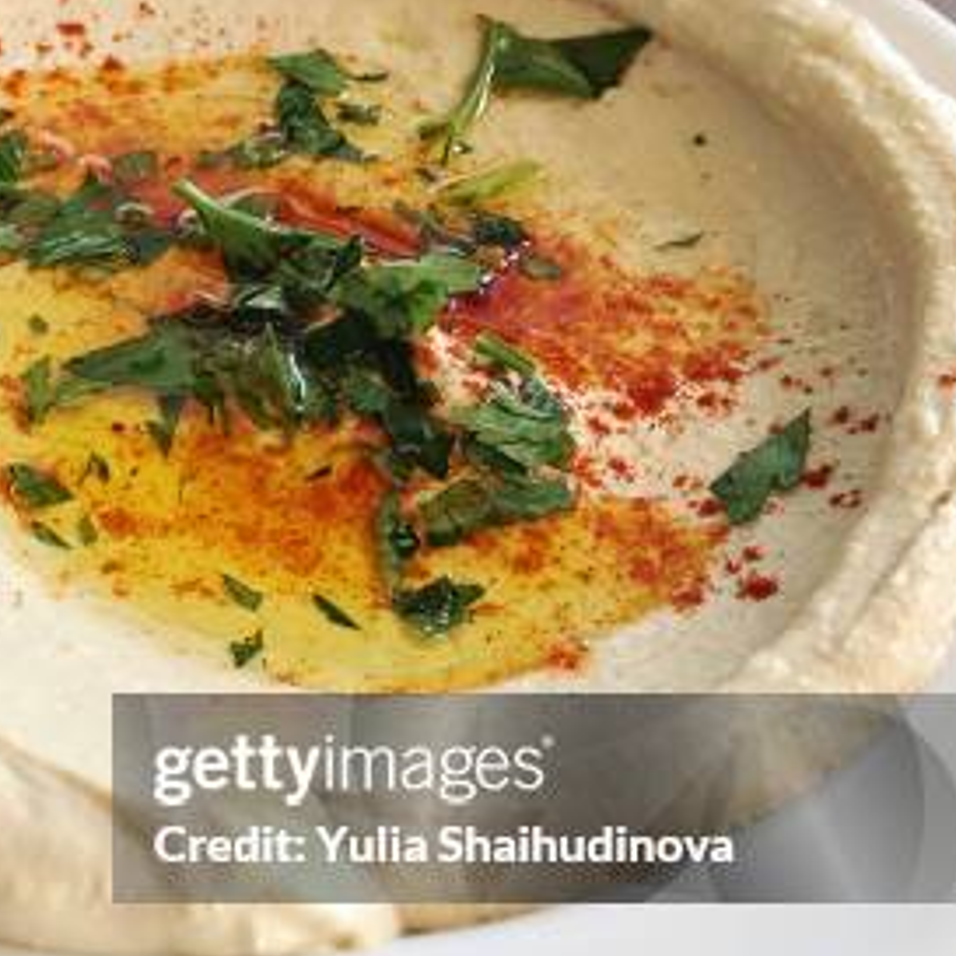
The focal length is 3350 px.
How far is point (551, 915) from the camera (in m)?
0.336
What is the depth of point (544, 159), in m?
0.425
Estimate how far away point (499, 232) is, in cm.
41.5
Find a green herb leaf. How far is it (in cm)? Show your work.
Position in the image: (534, 75)
Endpoints: (418, 131), (646, 33)
Size in the image = sqrt((646 - 418)^2 + (131 - 33)^2) = 248 px
Physical size ≈ 3.2 cm
Depth = focal length * physical size / size in the image = 3350 * 3.2 / 248 = 43.2 cm
